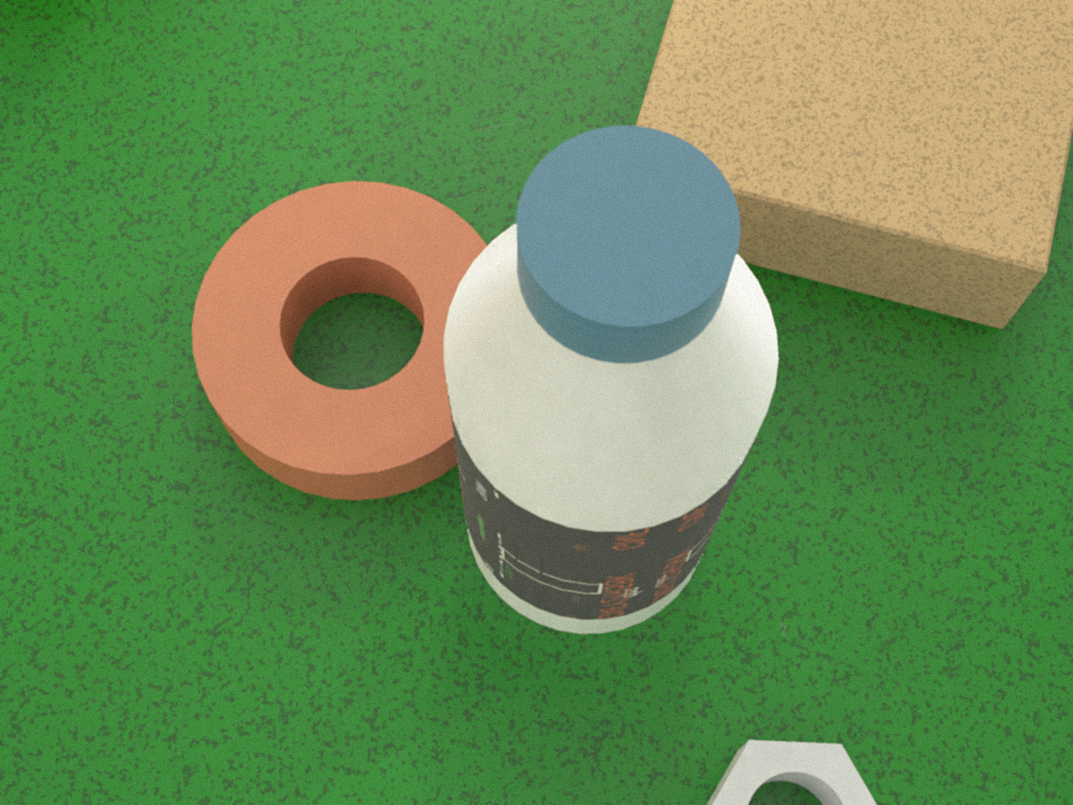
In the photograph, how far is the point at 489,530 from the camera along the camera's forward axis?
27.6 cm

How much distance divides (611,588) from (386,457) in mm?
62

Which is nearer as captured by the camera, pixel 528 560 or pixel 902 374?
pixel 528 560

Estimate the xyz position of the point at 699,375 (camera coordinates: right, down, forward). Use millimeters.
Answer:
(24, -4, 214)

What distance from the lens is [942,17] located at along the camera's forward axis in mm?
337

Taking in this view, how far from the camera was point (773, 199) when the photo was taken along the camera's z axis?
0.32 meters

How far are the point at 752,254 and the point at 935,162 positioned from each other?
0.153 ft

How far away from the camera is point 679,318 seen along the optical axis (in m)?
0.19

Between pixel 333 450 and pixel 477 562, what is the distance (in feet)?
0.13

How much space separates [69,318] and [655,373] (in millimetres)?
186

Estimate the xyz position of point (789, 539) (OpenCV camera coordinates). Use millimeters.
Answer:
(57, 31, 327)

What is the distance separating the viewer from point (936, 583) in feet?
1.06

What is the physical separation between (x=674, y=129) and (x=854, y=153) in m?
0.04

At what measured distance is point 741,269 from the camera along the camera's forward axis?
231 mm

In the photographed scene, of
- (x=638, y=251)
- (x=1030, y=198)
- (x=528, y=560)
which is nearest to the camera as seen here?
(x=638, y=251)

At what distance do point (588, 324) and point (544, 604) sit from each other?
0.392 feet

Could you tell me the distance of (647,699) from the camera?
315 mm

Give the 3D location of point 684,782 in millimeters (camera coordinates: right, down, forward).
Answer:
(31, 80, 309)

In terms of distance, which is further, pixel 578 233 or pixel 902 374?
pixel 902 374

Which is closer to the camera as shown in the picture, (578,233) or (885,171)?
(578,233)

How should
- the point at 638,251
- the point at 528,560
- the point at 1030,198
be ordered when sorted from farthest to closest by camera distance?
the point at 1030,198 > the point at 528,560 > the point at 638,251

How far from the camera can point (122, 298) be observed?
34.7cm

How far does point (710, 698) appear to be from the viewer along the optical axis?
0.32m
